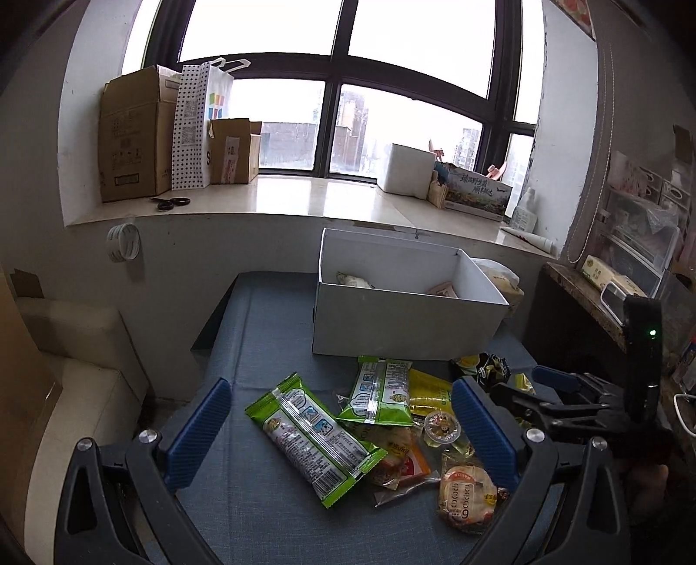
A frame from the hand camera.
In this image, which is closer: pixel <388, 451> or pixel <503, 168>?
pixel <388, 451>
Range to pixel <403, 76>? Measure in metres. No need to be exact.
0.75
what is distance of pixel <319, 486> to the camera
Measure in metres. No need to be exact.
0.21
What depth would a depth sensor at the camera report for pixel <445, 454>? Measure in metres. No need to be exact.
0.25
